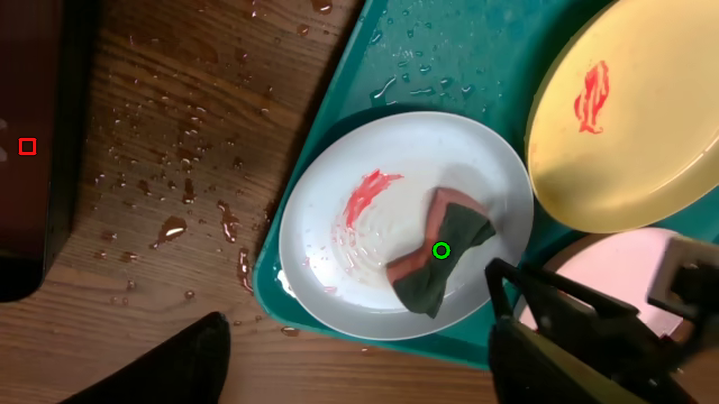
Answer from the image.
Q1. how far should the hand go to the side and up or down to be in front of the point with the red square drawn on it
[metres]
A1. left: 0.191 meters, up: 0.010 meters

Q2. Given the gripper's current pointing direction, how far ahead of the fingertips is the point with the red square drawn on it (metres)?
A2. ~0.129 meters

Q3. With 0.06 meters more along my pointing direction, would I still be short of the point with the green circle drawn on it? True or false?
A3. true

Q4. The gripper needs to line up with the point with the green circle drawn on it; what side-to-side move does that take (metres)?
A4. right: 0.058 meters

